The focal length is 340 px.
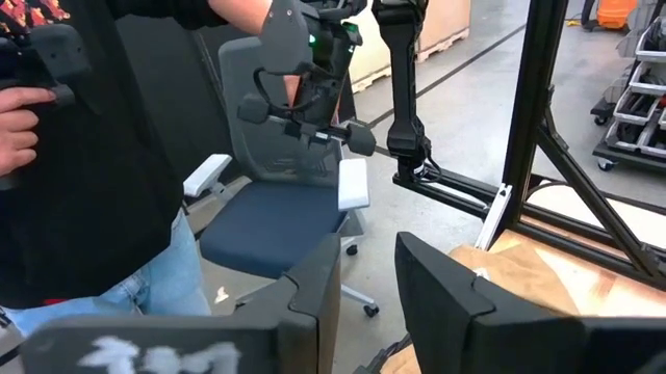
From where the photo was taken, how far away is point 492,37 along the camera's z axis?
14.294 ft

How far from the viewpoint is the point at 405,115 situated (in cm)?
69.4

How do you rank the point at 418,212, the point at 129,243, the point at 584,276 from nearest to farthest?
the point at 584,276
the point at 129,243
the point at 418,212

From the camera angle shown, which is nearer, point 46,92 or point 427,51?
point 46,92

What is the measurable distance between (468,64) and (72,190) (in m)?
4.017

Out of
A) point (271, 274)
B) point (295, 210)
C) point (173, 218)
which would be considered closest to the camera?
point (173, 218)

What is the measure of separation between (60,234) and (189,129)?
179.1 cm

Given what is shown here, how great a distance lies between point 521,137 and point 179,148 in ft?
6.914

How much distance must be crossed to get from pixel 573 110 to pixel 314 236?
244.5 cm

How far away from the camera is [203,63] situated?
6.891 ft

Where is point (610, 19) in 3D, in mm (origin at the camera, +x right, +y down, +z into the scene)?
(2908, -1789, 3530)

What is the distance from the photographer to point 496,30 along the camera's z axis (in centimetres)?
456.2

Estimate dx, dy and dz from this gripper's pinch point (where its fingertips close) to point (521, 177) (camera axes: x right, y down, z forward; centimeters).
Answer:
(32.0, -3.9, 48.3)

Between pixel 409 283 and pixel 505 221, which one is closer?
pixel 409 283

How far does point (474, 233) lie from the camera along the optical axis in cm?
179.1

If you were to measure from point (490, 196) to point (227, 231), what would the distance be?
38.17 inches

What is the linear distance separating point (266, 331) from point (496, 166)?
2.451 metres

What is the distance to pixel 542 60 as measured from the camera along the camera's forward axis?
0.463m

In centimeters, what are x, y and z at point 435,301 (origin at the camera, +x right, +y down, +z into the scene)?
(2.2, 2.5, 7.3)

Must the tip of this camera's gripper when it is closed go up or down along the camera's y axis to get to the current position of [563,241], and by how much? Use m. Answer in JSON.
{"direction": "down", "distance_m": 0.078}

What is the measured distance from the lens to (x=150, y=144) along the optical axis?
634 mm

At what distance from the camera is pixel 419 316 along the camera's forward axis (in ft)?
0.273

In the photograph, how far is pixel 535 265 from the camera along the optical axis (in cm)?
57.3

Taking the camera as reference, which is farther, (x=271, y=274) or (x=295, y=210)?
(x=295, y=210)

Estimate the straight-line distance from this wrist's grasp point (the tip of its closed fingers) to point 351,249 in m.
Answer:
1.750

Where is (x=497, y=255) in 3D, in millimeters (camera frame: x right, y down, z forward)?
(292, 118, 600)

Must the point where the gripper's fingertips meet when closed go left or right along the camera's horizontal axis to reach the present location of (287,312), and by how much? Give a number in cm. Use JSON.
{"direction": "left", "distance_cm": 1.9}
